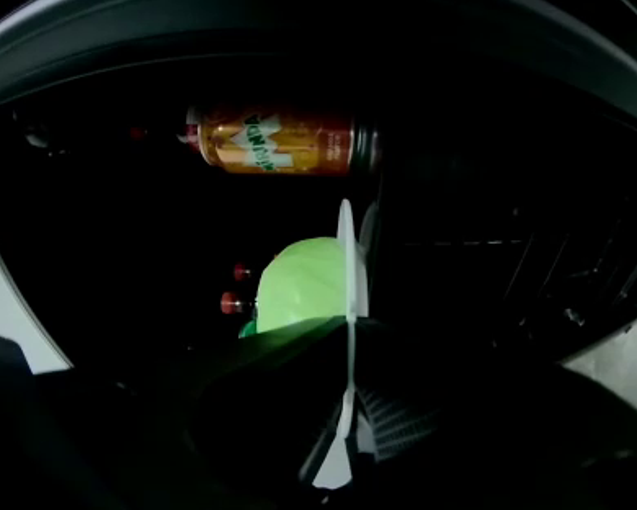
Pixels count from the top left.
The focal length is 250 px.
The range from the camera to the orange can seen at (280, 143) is 16 cm.
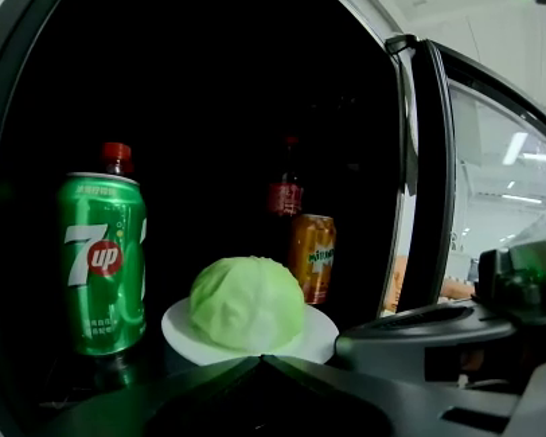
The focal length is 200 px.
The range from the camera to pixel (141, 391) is 4 cm.
